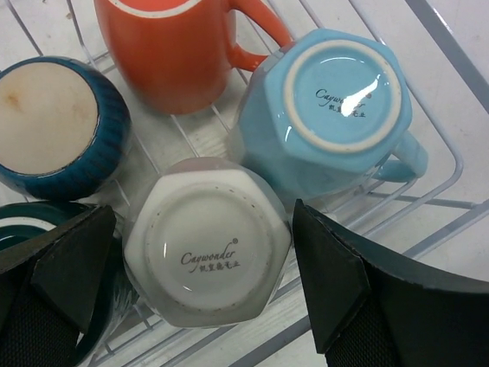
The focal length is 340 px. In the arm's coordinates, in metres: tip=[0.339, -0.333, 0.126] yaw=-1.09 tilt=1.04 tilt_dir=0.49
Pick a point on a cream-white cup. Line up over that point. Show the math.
Cream-white cup: at (208, 255)
Spot straight below the gripper: (198, 231)
Error right in the picture ≈ 0.004 m
Error up in the picture ≈ -0.009 m
Picture right, in the arm's axes = (cos(yaw), sin(yaw)) = (cos(-1.09), sin(-1.09)) = (0.462, -0.887)
Picture up, in the arm's axes = (-sin(yaw), cos(yaw)) = (0.887, 0.462)
Move = error right * picture right + error up * picture up = 0.004 * (0.462, -0.887) + (-0.009) * (0.887, 0.462) = (-0.006, -0.008) m
New position = tip + move = (0.339, -0.333) + (-0.006, -0.008) = (0.333, -0.341) m
Length of the move = sqrt((-0.006)^2 + (-0.008)^2) = 0.010 m
Lined up already (within 0.02 m)? 0.010 < 0.02, so yes
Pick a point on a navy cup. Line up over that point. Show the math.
Navy cup: at (43, 125)
Spot straight below the gripper: (198, 231)
Error right in the picture ≈ -0.083 m
Error up in the picture ≈ 0.056 m
Picture right, in the arm's axes = (cos(yaw), sin(yaw)) = (cos(-1.09), sin(-1.09)) = (0.462, -0.887)
Picture up, in the arm's axes = (-sin(yaw), cos(yaw)) = (0.887, 0.462)
Move = error right * picture right + error up * picture up = -0.083 * (0.462, -0.887) + 0.056 * (0.887, 0.462) = (0.011, 0.099) m
New position = tip + move = (0.339, -0.333) + (0.011, 0.099) = (0.350, -0.234) m
Length of the move = sqrt(0.011^2 + 0.099^2) = 0.100 m
Lined up already (within 0.02 m)? 0.100 >= 0.02, so no
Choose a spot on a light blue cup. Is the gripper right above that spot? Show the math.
Light blue cup: at (333, 112)
Spot straight below the gripper: (198, 231)
Error right in the picture ≈ 0.053 m
Error up in the picture ≈ 0.046 m
Picture right, in the arm's axes = (cos(yaw), sin(yaw)) = (cos(-1.09), sin(-1.09)) = (0.462, -0.887)
Picture up, in the arm's axes = (-sin(yaw), cos(yaw)) = (0.887, 0.462)
Move = error right * picture right + error up * picture up = 0.053 * (0.462, -0.887) + 0.046 * (0.887, 0.462) = (0.065, -0.026) m
New position = tip + move = (0.339, -0.333) + (0.065, -0.026) = (0.404, -0.359) m
Length of the move = sqrt(0.065^2 + (-0.026)^2) = 0.070 m
Lined up (within 0.02 m)? 0.070 >= 0.02, so no
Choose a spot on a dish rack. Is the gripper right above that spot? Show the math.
Dish rack: at (446, 143)
Spot straight below the gripper: (198, 231)
Error right in the picture ≈ 0.190 m
Error up in the picture ≈ 0.073 m
Picture right, in the arm's axes = (cos(yaw), sin(yaw)) = (cos(-1.09), sin(-1.09)) = (0.462, -0.887)
Picture up, in the arm's axes = (-sin(yaw), cos(yaw)) = (0.887, 0.462)
Move = error right * picture right + error up * picture up = 0.190 * (0.462, -0.887) + 0.073 * (0.887, 0.462) = (0.153, -0.135) m
New position = tip + move = (0.339, -0.333) + (0.153, -0.135) = (0.492, -0.468) m
Length of the move = sqrt(0.153^2 + (-0.135)^2) = 0.204 m
Lined up (within 0.02 m)? 0.204 >= 0.02, so no
